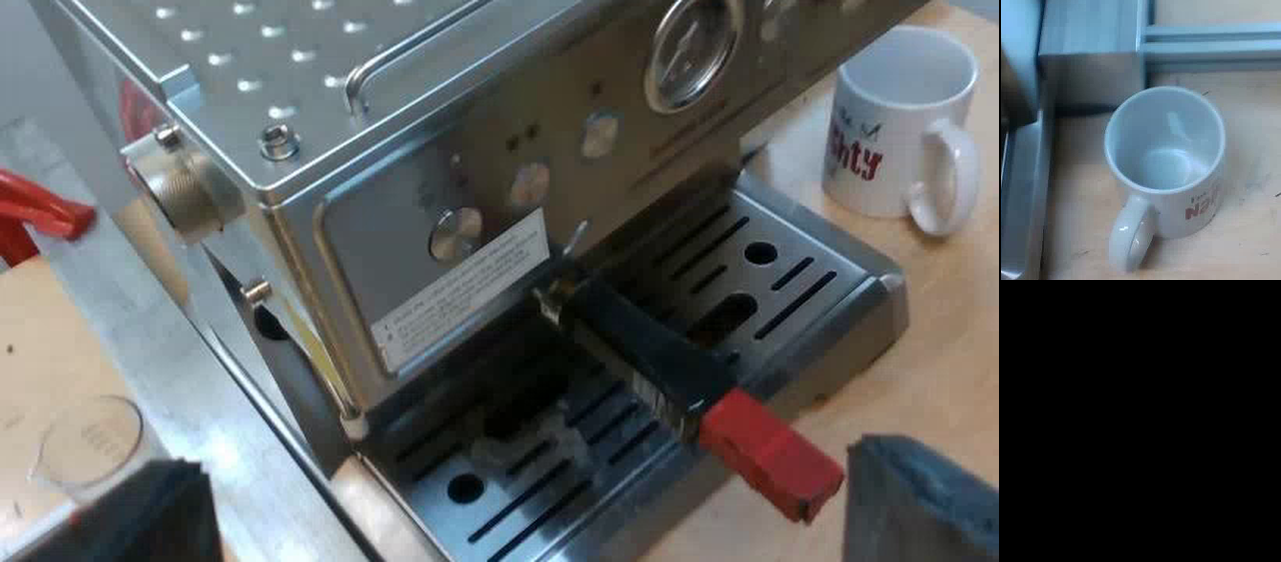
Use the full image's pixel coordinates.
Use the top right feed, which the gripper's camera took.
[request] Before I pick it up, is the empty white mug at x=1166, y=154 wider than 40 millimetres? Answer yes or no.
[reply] Yes
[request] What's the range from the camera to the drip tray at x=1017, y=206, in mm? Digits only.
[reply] 420
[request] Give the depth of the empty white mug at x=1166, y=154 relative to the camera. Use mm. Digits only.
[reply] 462
